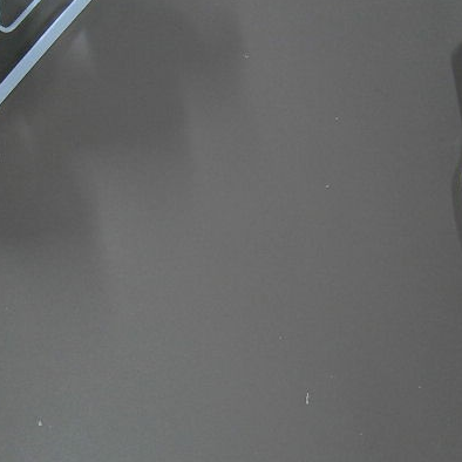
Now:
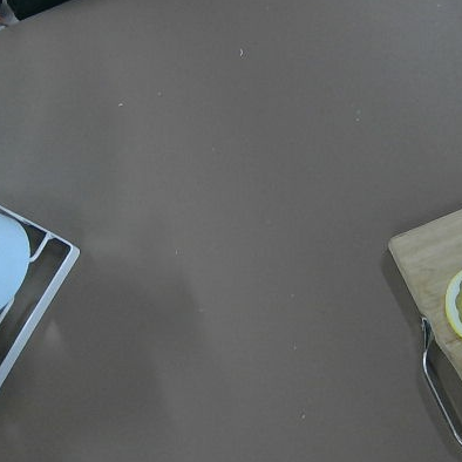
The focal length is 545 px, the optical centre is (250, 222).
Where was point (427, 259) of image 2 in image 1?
out of view
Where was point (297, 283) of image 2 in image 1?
[357, 52]
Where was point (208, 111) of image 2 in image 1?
out of view
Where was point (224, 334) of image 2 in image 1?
[265, 87]
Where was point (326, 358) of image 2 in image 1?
[366, 136]
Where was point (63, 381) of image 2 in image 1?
[85, 95]
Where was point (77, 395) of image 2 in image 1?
[98, 112]
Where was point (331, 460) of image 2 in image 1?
[344, 233]
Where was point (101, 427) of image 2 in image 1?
[117, 149]
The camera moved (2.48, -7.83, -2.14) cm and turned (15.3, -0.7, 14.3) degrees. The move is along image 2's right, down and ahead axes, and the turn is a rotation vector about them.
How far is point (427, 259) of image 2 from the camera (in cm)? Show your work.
Same point in image 1: out of view, so can't triangulate
Estimated depth: about 40.2 cm
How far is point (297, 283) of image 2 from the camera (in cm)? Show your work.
Same point in image 1: (357, 52)
Lens distortion: small
With the camera's turn undone = (357, 52) rotated by (-15.3, 0.7, -14.3) degrees = (333, 181)
Parallax in y = 181 - 283 = -102 px
Pixels from centre = 181 - 222 = -41 px
Depth = (focal length * move down - pixels from centre * move ahead) / parallax = (545 * (-7.83) - (-41) * (-2.14)) / (-102) = (-4267.35 - 87.74) / (-102) = -4355.09 / (-102) = 42.7 cm
